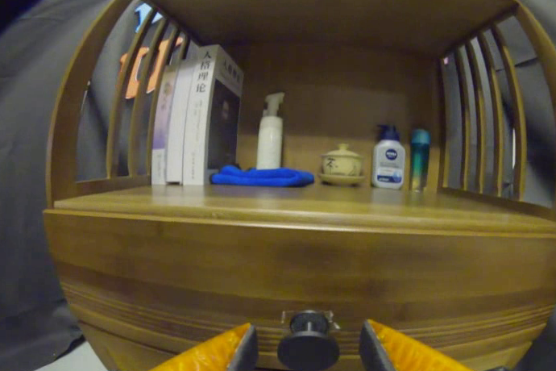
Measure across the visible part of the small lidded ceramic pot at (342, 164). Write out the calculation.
Physical size ≈ 7.5 cm
Opposite edges: (321, 164), (363, 164)
Apparent size = 363 - 321 = 42 px
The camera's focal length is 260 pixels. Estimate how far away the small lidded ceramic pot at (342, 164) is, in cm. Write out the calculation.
Depth = focal length · physical size / apparent size = 260 · 7.5 / 42 = 46.4 cm
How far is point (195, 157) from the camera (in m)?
0.356
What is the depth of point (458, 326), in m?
0.161
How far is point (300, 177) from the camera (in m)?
0.405
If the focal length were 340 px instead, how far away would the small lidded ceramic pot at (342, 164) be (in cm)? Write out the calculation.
Depth = focal length · physical size / apparent size = 340 · 7.5 / 42 = 60.7 cm
